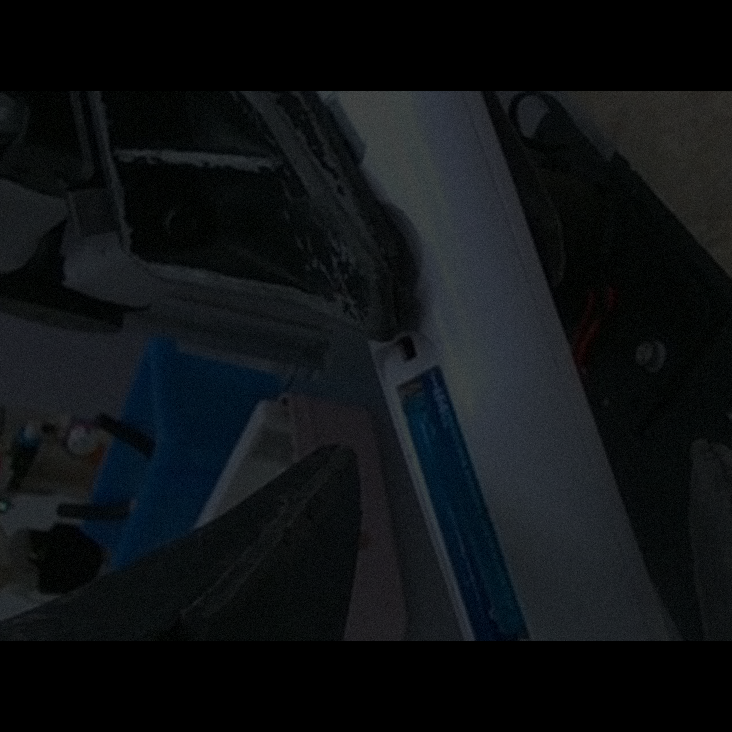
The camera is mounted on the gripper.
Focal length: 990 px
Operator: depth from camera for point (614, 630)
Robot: 147mm
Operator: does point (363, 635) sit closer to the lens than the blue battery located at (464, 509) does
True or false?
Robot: false
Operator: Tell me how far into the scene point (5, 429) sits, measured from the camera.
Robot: 1489mm
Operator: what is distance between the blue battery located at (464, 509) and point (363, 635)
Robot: 419mm
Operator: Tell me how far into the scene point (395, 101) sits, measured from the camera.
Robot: 149mm
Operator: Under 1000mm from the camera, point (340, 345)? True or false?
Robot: true
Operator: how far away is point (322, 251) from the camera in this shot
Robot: 157mm
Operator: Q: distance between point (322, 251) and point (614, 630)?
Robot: 73mm
